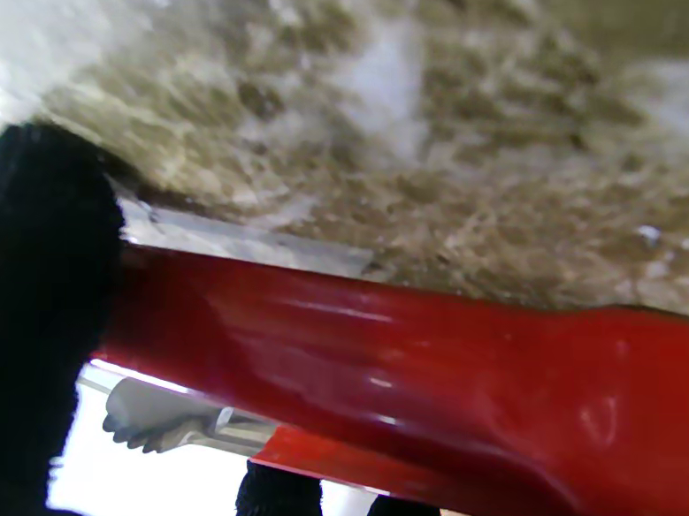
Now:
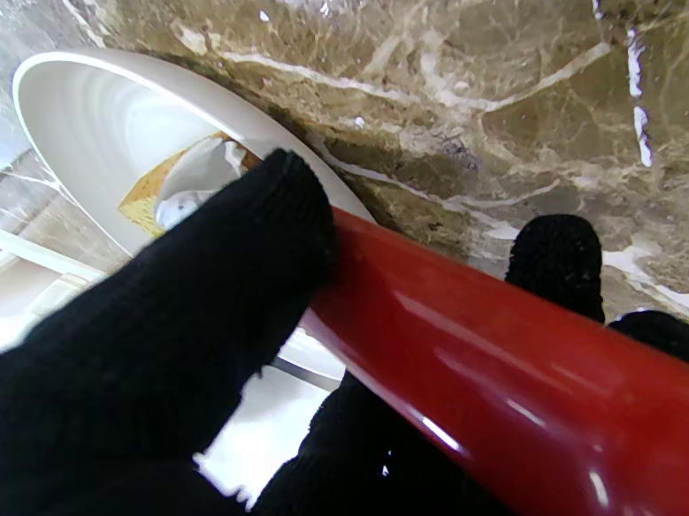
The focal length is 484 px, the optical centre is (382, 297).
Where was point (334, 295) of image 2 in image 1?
on the gripper
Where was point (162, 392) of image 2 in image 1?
on the gripper
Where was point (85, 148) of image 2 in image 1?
out of view
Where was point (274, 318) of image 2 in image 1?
on the gripper
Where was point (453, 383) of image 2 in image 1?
moved
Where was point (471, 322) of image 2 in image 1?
moved
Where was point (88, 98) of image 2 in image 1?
out of view
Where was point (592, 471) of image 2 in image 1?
moved
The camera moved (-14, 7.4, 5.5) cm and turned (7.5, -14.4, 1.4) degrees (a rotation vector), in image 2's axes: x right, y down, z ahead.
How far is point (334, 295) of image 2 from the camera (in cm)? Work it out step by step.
In image 1: it moves with the camera, so can't triangulate
Depth ≈ 10.3 cm
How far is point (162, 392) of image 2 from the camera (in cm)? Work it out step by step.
In image 1: it moves with the camera, so can't triangulate
Depth ≈ 6.0 cm
